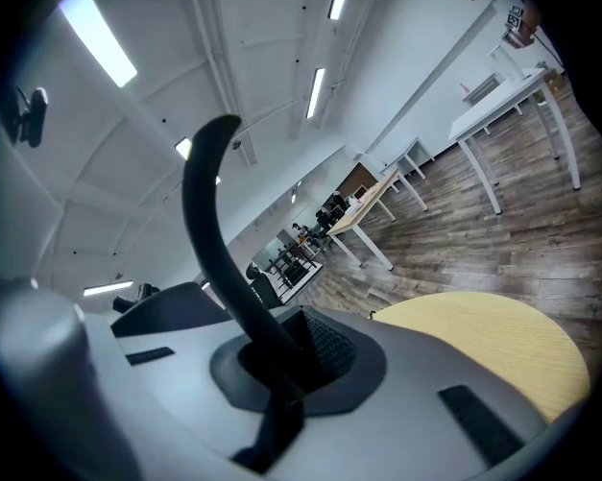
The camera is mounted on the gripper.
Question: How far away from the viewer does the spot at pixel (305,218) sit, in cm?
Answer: 556.4 cm.

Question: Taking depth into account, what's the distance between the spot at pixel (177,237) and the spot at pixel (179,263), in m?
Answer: 0.726 m.

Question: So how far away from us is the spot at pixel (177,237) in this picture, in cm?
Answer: 331.2 cm.

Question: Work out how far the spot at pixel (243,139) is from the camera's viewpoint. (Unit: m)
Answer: 2.744 m.

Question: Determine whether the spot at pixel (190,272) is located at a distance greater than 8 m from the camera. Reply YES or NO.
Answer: NO.

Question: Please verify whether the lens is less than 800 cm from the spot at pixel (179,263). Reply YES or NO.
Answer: YES.

